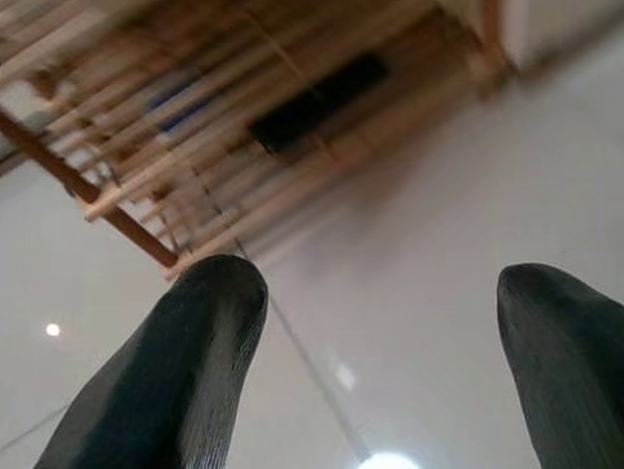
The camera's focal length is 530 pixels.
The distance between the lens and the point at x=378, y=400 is 72.8 centimeters.
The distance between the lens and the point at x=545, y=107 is 86.0 centimeters.
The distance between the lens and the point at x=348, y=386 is 75.2 centimeters.
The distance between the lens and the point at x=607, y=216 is 79.6 centimeters.
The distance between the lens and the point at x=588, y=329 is 7.0 centimeters.
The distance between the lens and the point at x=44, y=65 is 48.2 centimeters.
